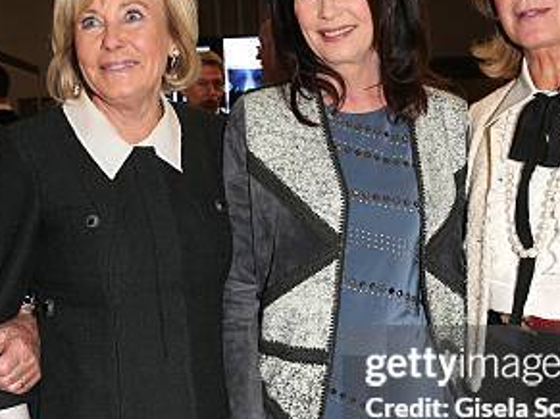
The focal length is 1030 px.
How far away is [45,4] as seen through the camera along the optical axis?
702 inches

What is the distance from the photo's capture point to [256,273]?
6.82 feet

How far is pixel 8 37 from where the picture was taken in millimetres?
17761

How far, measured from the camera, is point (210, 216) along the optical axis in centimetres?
207

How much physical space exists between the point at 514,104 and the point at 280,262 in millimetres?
603

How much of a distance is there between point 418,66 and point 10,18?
16588mm

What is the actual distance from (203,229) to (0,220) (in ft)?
1.29

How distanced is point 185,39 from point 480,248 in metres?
0.74

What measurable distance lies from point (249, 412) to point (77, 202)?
527 mm

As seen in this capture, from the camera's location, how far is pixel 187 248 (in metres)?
2.01

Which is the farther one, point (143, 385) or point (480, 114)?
point (480, 114)

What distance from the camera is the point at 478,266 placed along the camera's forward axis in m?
2.10

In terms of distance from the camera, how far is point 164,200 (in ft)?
6.61

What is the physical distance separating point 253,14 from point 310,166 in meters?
16.2

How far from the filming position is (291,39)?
2187 mm

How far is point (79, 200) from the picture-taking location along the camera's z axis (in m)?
1.97

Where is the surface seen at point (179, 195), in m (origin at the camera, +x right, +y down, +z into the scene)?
(-0.20, -0.03, 2.05)

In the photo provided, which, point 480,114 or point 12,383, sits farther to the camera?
point 480,114

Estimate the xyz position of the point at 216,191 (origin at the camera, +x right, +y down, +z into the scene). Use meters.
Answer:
(-0.13, -0.04, 2.11)

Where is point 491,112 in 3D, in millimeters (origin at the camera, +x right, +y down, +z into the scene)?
(457, -209, 2258)
